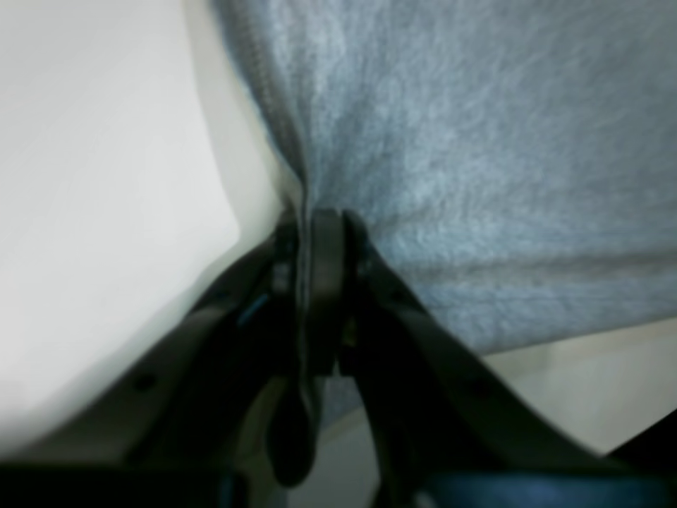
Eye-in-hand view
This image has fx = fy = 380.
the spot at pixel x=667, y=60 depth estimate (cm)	18.6
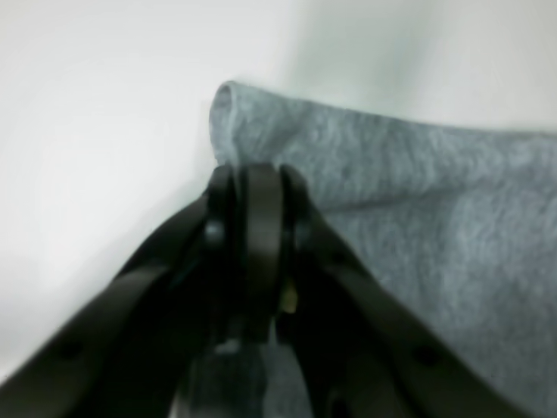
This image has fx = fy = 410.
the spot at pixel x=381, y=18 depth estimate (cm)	13.5
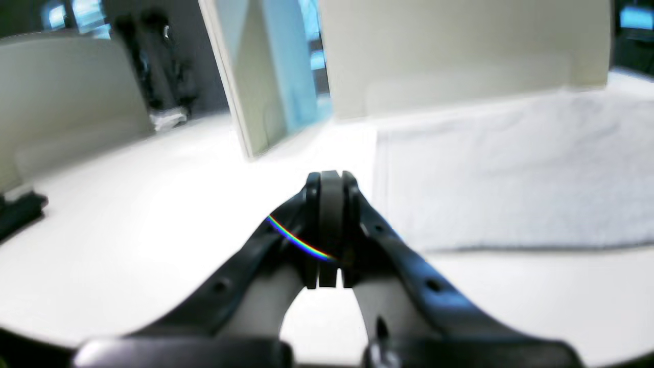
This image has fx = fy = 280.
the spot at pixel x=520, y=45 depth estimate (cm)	53.0
